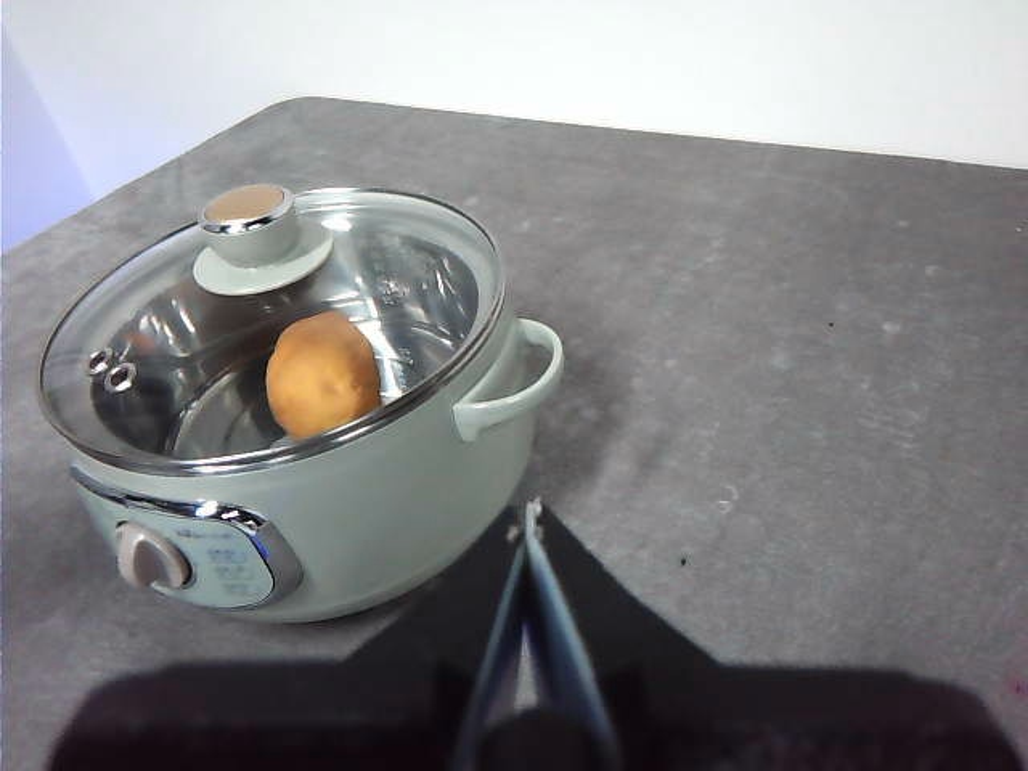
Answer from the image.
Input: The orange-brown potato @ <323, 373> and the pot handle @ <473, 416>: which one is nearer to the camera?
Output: It looks like the pot handle is nearer.
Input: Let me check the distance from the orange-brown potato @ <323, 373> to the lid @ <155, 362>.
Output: 4.1 in
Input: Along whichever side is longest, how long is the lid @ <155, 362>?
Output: I make the lid @ <155, 362> about 9.1 in.
